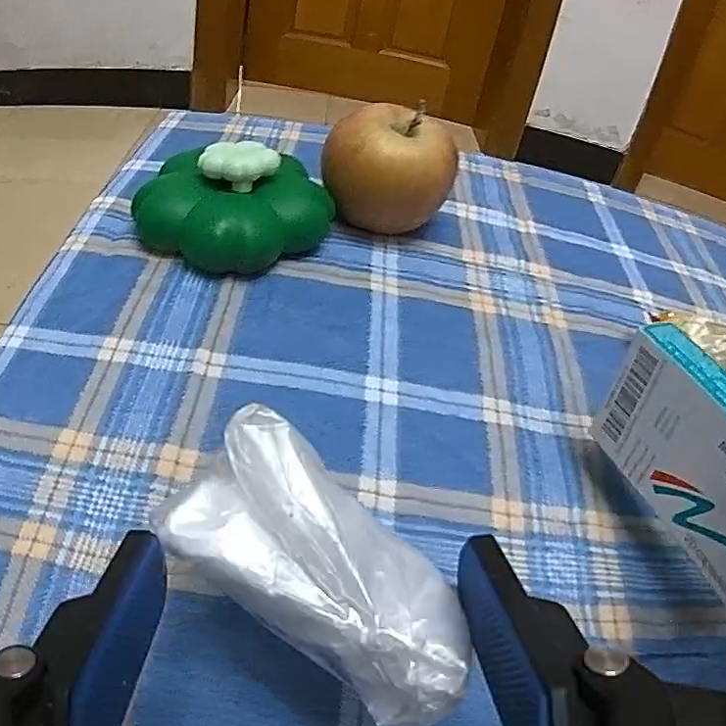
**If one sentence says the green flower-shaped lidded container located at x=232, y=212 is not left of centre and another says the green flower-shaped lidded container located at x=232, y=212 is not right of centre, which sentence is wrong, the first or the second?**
the first

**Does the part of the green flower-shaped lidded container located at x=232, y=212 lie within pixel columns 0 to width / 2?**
yes

